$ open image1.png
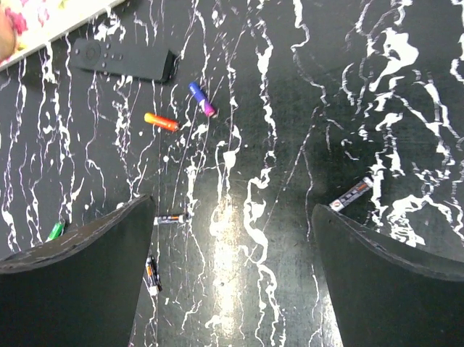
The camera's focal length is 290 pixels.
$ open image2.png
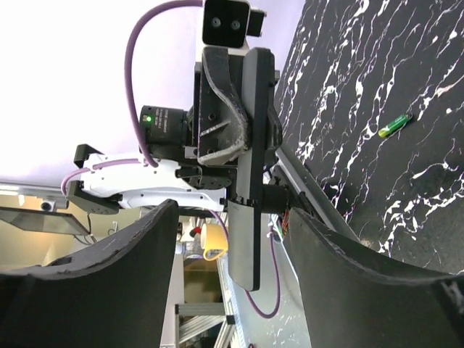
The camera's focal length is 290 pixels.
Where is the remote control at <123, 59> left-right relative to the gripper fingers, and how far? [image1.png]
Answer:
Left 133mm
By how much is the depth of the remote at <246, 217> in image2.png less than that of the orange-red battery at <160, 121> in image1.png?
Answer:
147mm
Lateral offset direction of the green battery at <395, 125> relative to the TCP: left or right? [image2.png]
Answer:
Right
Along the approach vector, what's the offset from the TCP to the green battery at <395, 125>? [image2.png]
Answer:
192mm
